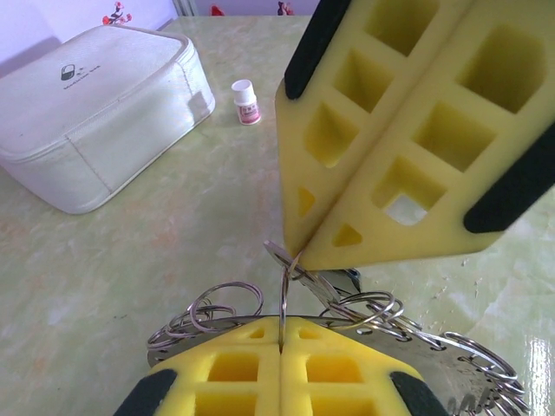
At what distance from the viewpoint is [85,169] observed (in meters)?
0.361

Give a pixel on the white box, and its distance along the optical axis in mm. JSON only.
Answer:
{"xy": [95, 113], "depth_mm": 356}

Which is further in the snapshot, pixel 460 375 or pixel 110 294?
pixel 110 294

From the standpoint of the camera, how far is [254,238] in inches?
12.84

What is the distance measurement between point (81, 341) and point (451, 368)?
0.953 ft

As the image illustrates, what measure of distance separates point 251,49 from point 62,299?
1.558 ft

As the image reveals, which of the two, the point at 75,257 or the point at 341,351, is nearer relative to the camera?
the point at 341,351

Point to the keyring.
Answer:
(284,295)

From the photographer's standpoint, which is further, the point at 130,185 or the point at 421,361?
the point at 130,185

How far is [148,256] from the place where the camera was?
1.097 ft

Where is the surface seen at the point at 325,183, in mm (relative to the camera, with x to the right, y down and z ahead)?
(10, -5, 69)

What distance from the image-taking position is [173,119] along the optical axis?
1.396 feet

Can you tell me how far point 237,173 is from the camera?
0.388m

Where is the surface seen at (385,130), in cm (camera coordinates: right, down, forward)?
(1.9, -1.4, 6.1)

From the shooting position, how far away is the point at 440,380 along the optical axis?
0.392 ft

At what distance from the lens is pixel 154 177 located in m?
0.411

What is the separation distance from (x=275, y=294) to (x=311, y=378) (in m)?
0.217

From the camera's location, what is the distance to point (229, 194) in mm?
370

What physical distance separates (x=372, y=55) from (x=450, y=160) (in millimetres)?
24
